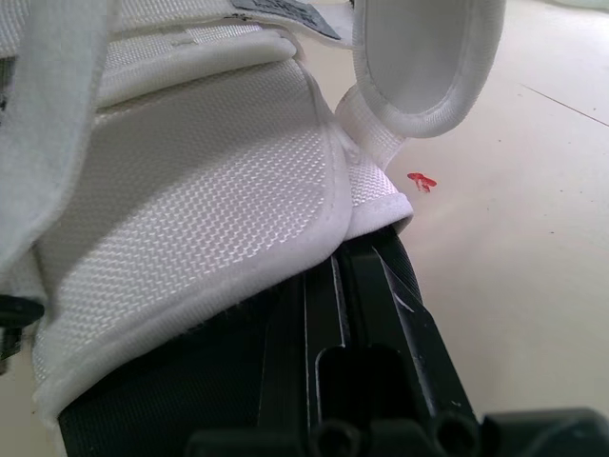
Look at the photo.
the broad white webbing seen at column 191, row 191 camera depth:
72 mm.
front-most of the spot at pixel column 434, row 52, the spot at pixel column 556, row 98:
The spot at pixel column 434, row 52.
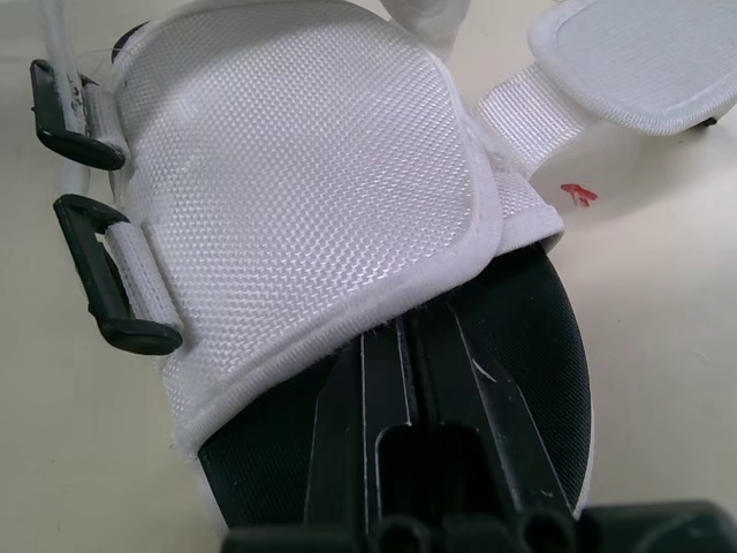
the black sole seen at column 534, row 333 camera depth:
96 mm.
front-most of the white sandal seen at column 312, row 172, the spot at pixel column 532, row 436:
The spot at pixel column 532, row 436.
